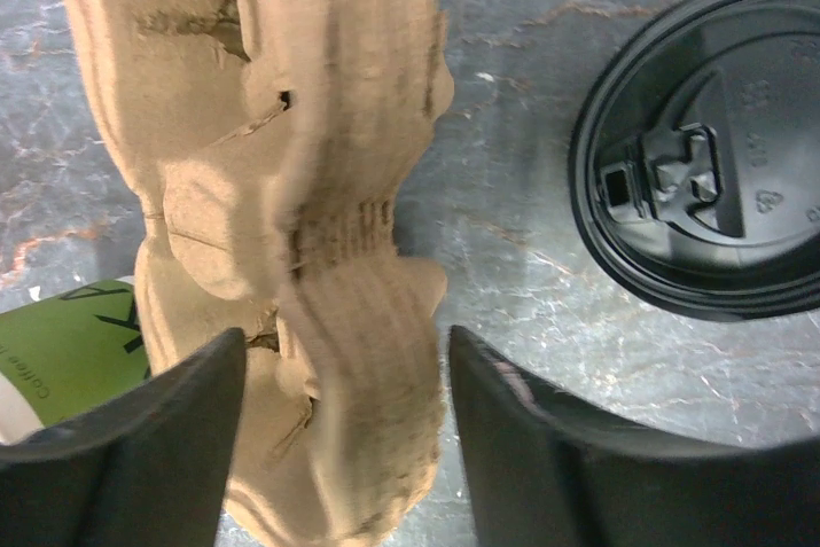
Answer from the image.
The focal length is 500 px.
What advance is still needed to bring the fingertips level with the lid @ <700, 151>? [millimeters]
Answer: 36 millimeters
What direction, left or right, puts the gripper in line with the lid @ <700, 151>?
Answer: Right
